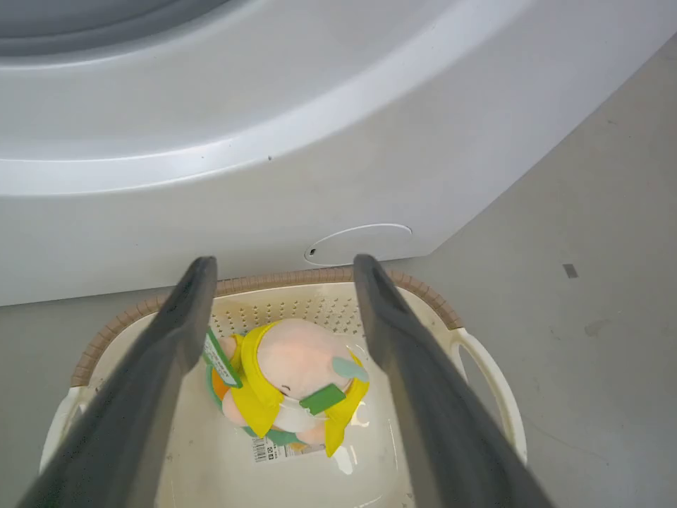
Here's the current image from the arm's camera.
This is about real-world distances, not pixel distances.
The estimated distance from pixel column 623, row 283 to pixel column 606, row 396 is 17 cm.
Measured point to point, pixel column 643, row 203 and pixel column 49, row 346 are 88 cm apart.
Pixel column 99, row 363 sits 24 cm from the camera.
